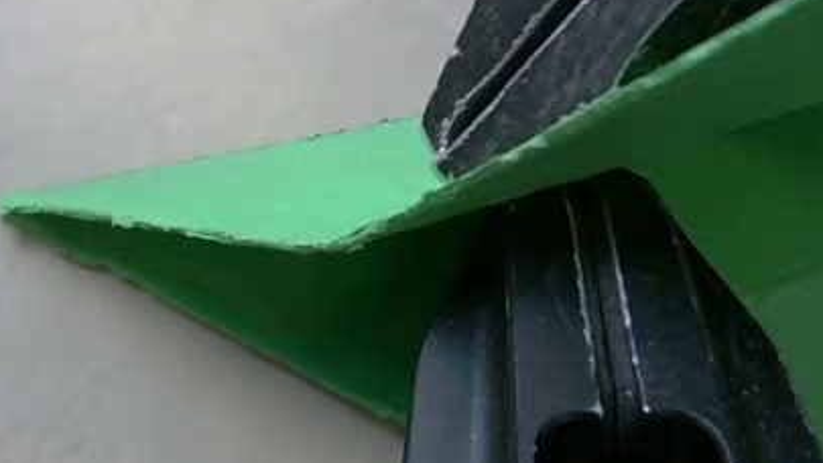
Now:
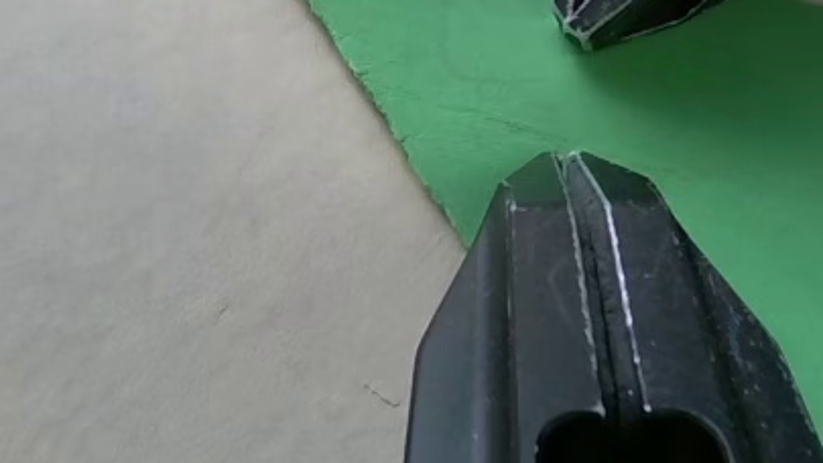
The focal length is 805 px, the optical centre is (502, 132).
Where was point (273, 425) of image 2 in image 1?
out of view
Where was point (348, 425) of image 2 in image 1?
out of view
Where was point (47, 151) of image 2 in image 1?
out of view
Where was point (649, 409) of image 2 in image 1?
on the gripper
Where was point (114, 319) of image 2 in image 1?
out of view
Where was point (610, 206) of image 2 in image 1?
on the gripper
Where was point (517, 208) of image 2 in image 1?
on the gripper
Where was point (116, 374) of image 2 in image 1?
out of view
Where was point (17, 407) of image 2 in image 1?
out of view
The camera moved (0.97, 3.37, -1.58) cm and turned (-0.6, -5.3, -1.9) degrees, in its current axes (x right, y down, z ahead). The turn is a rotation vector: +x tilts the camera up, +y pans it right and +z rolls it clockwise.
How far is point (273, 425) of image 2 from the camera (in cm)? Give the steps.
In image 1: out of view, so can't triangulate
Estimated depth ≈ 8.8 cm
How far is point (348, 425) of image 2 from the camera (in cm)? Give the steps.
In image 1: out of view, so can't triangulate
Estimated depth ≈ 8.9 cm
